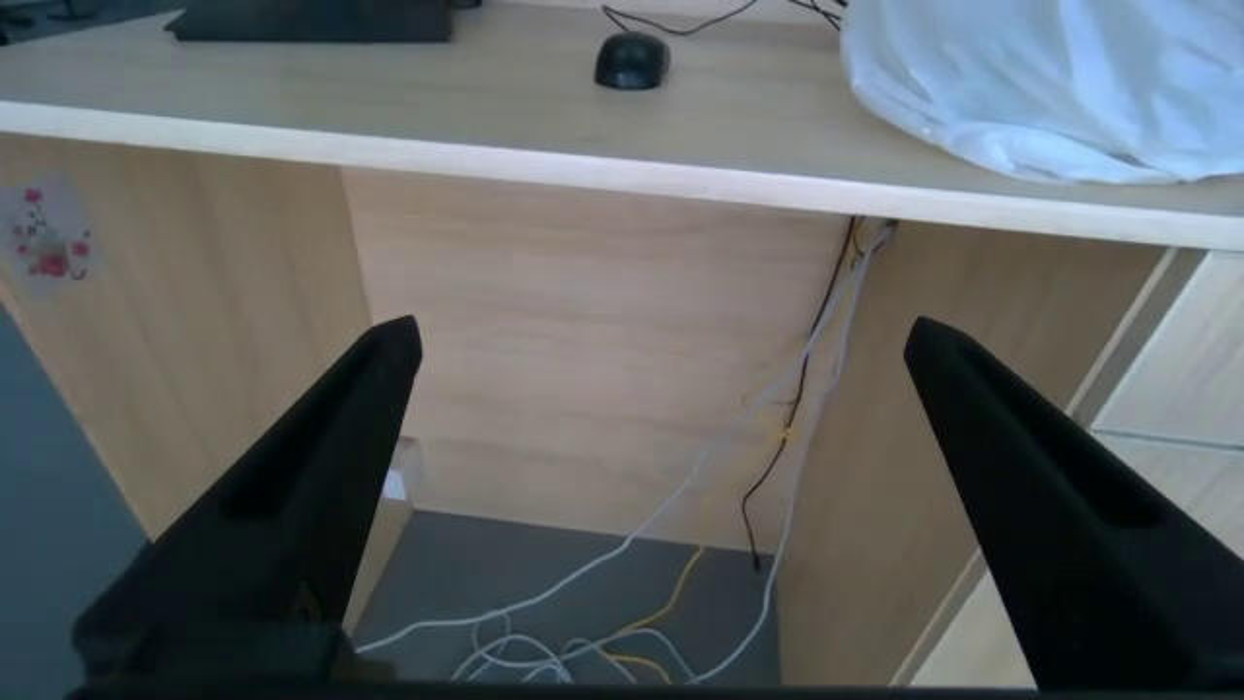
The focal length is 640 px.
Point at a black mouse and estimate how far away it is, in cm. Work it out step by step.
Position in the image: (632, 61)
Endpoints: (597, 60), (669, 60)
Apparent span = 669 - 597 = 72 px
Actual span ~ 5.3 cm
Depth = focal length * actual span / apparent span = 640 * 5.3 / 72 = 47.1 cm
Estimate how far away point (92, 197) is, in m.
0.531
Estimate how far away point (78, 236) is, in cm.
52.5
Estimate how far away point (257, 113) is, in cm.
38.5
